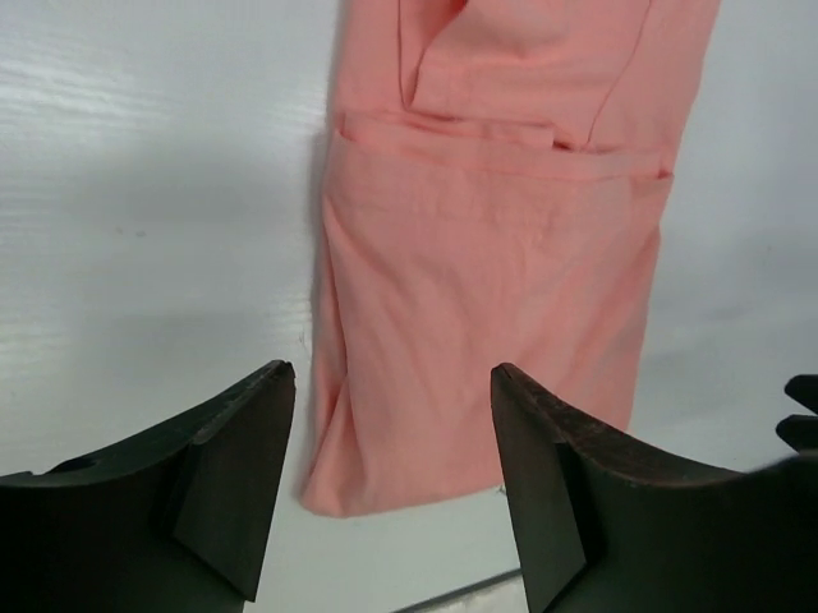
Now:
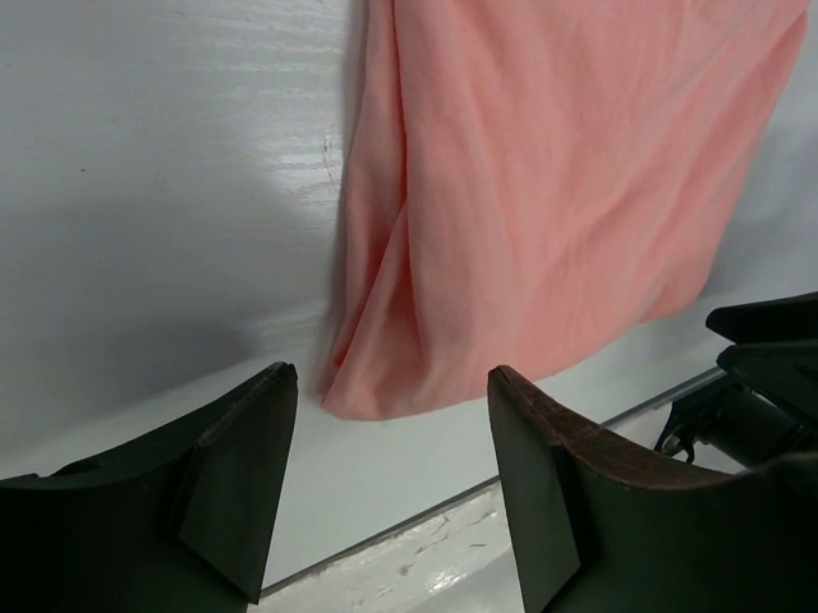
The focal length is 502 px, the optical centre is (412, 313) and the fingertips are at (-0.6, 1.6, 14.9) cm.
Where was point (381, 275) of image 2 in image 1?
[336, 412]
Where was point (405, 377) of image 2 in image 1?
[357, 484]
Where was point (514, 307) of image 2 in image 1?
[435, 437]
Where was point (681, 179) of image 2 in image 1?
[572, 346]
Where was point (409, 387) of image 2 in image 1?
[359, 491]
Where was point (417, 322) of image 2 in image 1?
[358, 445]
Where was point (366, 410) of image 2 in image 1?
[332, 508]
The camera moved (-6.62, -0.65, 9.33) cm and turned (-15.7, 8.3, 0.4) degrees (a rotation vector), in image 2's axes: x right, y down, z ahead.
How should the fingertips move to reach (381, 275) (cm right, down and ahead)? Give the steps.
Match in image 1: (336, 412)
Lens distortion: small
Without the rotation = (336, 412) rotated by (15.7, -8.3, -0.4) degrees = (261, 275)
Disparity in x = 261 - 381 = -120 px
Pixels from centre = 261 - 412 = -151 px
Depth = (focal length * move right - pixels from centre * move ahead) / disparity = (502 * (-6.62) - (-151) * 9.33) / (-120) = (-3323.24 - (-1408.83)) / (-120) = -1914.41 / (-120) = 16.0 cm
Right of the camera = (x - centre x) * depth / focal length = (381 - 412) * 16.0 / 502 = -1.0 cm
Down from the camera = (y - centre y) * depth / focal length = (275 - 313) * 16.0 / 502 = -1.2 cm
Offset = (right, down, depth) - fingertips = (-1.0, -1.2, 16.0) - (-0.6, 1.6, 14.9) = (-0.4, -2.8, 1.1) cm
Would the fingertips close on that exact spot? no
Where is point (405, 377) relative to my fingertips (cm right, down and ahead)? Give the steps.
Match in image 1: (357, 484)
Lens distortion: small
Without the rotation = (357, 484) rotated by (15.7, -8.3, -0.4) degrees = (287, 343)
Disparity in x = 287 - 405 = -118 px
Pixels from centre = 287 - 412 = -125 px
Depth = (focal length * move right - pixels from centre * move ahead) / disparity = (502 * (-6.62) - (-125) * 9.33) / (-118) = (-3323.24 - (-1166.25)) / (-118) = -2156.99 / (-118) = 18.3 cm
Right of the camera = (x - centre x) * depth / focal length = (405 - 412) * 18.3 / 502 = -0.3 cm
Down from the camera = (y - centre y) * depth / focal length = (377 - 313) * 18.3 / 502 = 2.3 cm
Offset = (right, down, depth) - fingertips = (-0.3, 2.3, 18.3) - (-0.6, 1.6, 14.9) = (0.3, 0.7, 3.4) cm
Would the fingertips close on that exact spot? no
